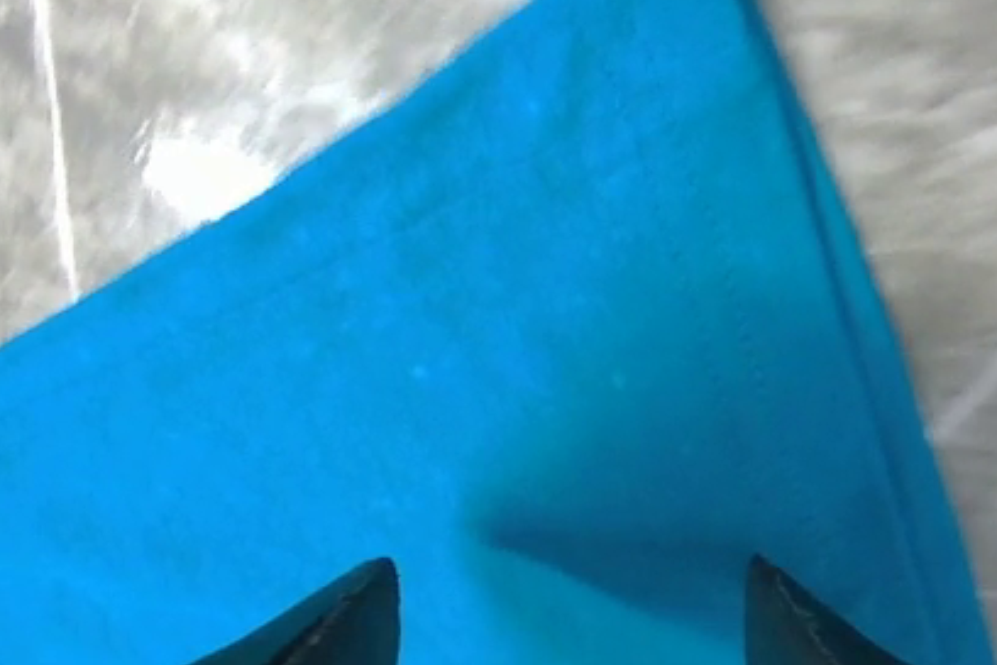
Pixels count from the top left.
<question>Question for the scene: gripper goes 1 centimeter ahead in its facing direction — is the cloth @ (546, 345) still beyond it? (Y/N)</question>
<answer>Y</answer>
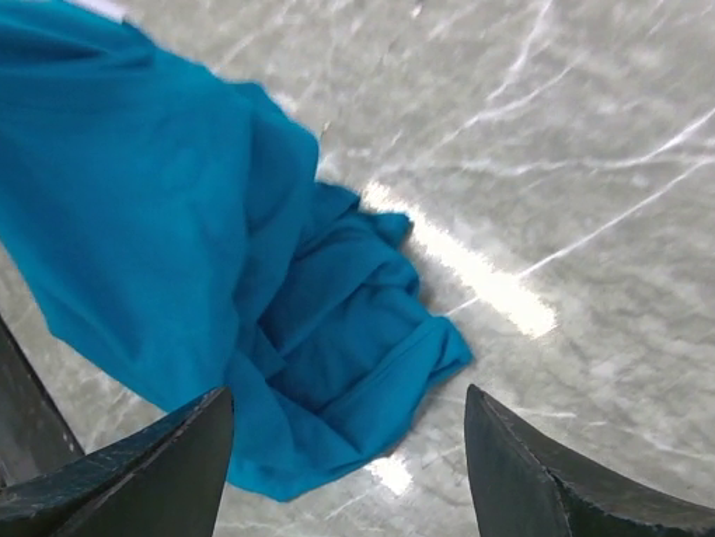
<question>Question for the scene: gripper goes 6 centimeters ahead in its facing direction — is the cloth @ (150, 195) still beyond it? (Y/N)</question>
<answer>Y</answer>
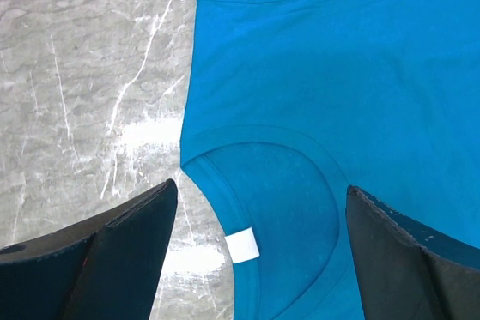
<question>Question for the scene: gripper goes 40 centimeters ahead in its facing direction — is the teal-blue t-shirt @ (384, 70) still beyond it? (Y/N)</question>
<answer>N</answer>
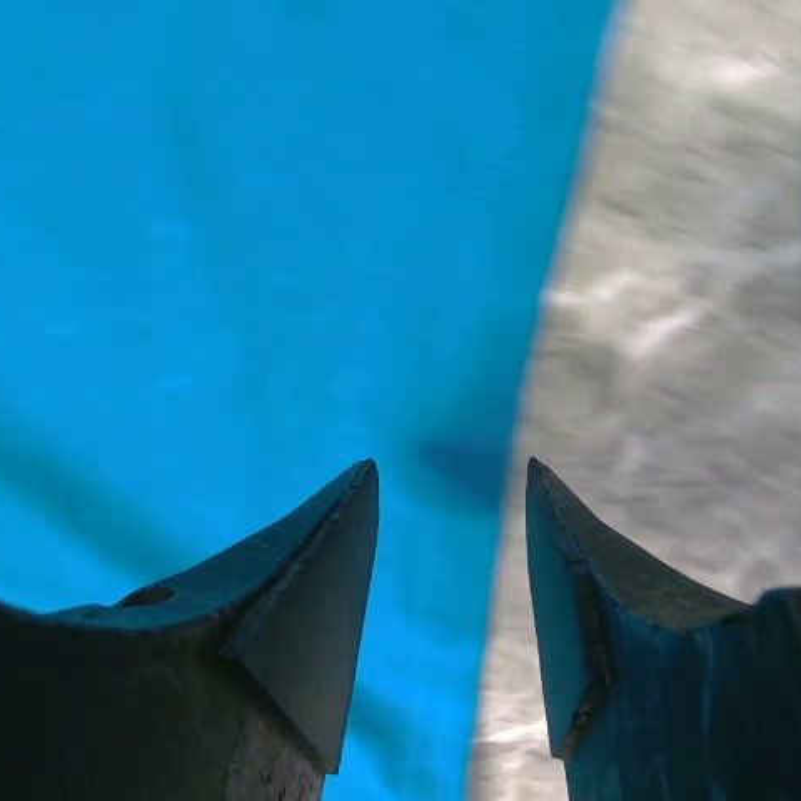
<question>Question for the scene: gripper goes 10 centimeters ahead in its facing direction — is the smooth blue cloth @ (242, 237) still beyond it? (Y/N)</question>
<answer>N</answer>
